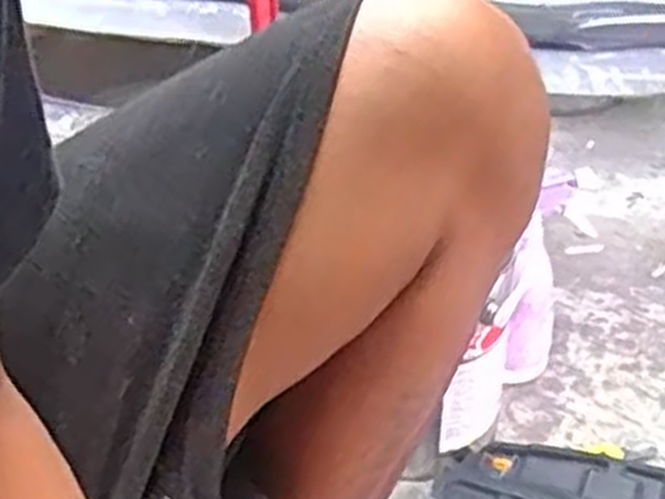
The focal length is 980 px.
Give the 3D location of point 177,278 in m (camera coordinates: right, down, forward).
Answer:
(-0.061, 0.012, 0.399)

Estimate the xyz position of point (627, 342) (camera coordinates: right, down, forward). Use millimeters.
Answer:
(305, 96, 983)

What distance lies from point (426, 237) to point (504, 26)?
0.302 feet

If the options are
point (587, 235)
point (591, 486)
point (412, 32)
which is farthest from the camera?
point (587, 235)

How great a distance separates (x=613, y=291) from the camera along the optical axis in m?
1.047

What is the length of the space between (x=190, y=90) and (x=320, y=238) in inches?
3.17

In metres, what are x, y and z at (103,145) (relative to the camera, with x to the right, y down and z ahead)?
(-0.092, -0.041, 0.414)

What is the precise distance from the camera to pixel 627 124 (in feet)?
4.470

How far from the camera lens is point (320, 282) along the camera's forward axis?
411 mm

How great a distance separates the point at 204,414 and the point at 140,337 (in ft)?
0.132

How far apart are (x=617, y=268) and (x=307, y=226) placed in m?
0.758

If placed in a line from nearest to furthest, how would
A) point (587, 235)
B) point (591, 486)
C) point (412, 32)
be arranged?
point (412, 32), point (591, 486), point (587, 235)

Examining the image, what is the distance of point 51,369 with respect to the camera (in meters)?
0.405

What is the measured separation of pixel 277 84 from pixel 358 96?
0.120ft

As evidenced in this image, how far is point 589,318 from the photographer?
1019mm

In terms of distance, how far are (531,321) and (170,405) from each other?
543mm

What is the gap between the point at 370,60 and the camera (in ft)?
1.263

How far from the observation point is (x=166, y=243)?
399mm

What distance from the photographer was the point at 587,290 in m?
1.056

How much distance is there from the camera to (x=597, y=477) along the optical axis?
2.564ft

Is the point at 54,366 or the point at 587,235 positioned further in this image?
the point at 587,235

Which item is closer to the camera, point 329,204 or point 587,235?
point 329,204

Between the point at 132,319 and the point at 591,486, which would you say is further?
the point at 591,486
